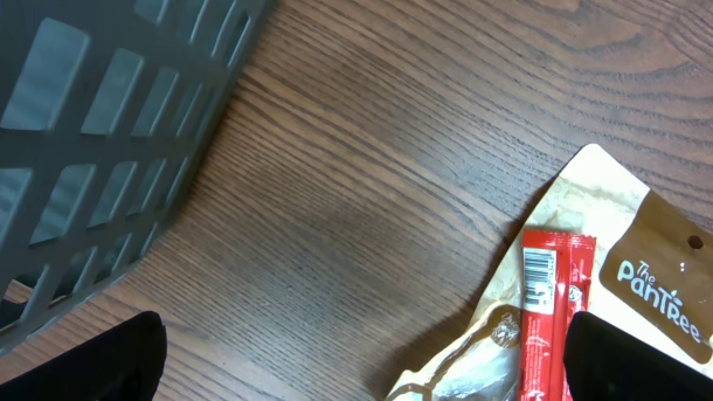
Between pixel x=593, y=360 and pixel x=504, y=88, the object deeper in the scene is pixel x=504, y=88.
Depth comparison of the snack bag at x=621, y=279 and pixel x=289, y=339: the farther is pixel x=289, y=339.
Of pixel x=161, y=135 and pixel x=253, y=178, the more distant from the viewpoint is pixel x=253, y=178.
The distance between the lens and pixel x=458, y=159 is 21.9 centimetres.
